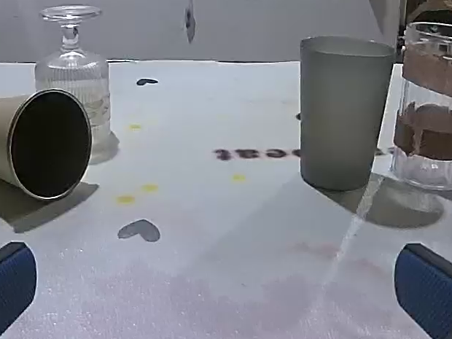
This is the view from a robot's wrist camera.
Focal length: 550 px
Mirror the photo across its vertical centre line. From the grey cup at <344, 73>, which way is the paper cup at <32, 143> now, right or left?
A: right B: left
A
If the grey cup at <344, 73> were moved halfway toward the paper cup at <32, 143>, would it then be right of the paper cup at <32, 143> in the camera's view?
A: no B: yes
B
